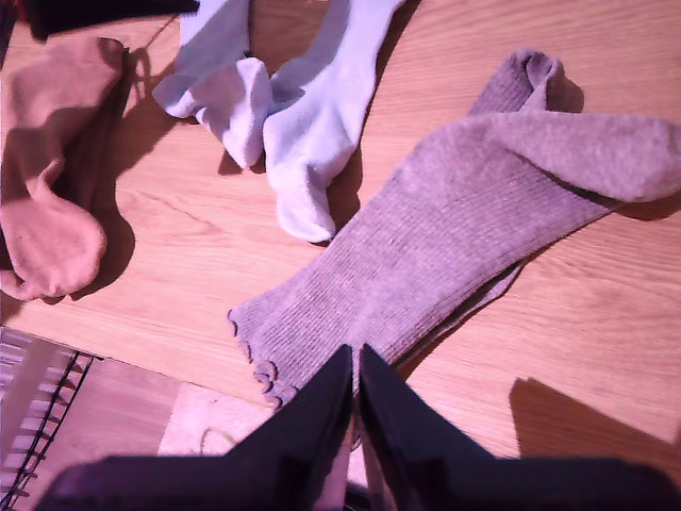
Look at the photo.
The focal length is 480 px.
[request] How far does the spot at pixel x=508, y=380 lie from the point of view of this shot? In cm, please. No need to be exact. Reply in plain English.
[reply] The spot at pixel x=508, y=380 has a depth from the camera of 22 cm.
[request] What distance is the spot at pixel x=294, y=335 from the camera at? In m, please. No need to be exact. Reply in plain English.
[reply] Seen from the camera, the spot at pixel x=294, y=335 lies at a depth of 0.26 m.
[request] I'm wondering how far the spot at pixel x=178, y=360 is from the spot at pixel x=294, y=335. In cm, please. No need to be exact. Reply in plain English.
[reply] The spot at pixel x=294, y=335 and the spot at pixel x=178, y=360 sit about 8 cm from each other.
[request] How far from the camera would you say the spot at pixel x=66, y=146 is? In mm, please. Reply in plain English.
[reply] Measured from the camera, the spot at pixel x=66, y=146 is 388 mm away.
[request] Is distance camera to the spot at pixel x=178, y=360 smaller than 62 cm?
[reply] Yes.
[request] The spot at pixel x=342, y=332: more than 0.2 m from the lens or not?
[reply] Yes.
